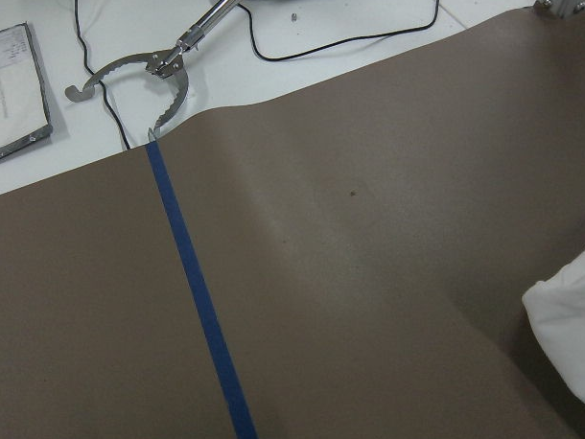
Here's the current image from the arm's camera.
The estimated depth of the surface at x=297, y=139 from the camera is 34.5 cm.
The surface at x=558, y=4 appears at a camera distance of 38.7 cm.
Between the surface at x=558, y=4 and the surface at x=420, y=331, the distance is 32.4 cm.
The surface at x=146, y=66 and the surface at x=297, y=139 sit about 29.8 cm from each other.
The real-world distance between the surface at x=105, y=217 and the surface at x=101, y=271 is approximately 4.4 cm.
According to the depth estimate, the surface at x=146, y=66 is 54.4 cm from the camera.
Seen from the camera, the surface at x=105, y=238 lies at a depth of 30.9 cm.
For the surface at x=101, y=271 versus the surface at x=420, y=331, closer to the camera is the surface at x=420, y=331.
